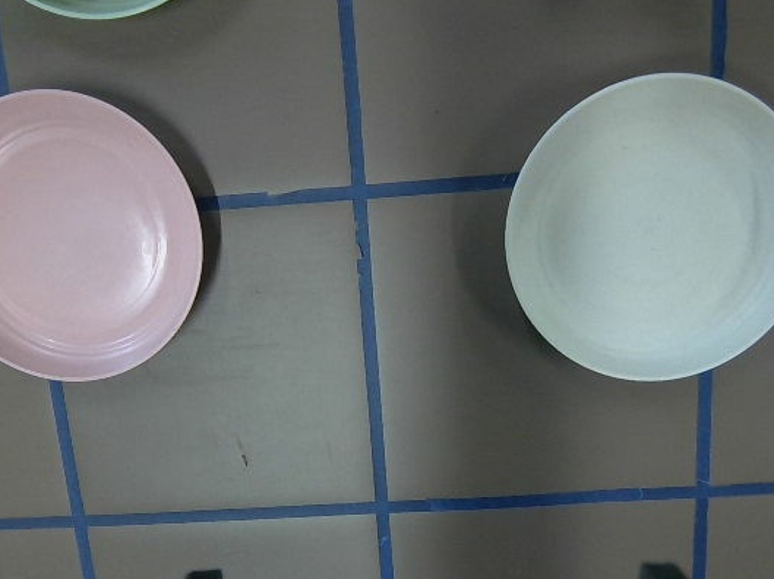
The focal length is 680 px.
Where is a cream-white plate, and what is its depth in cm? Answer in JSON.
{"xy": [660, 224], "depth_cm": 45.6}
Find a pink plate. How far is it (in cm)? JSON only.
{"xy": [62, 230], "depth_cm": 48.3}
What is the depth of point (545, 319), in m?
0.463
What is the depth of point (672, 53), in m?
0.440
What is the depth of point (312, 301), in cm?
48.8
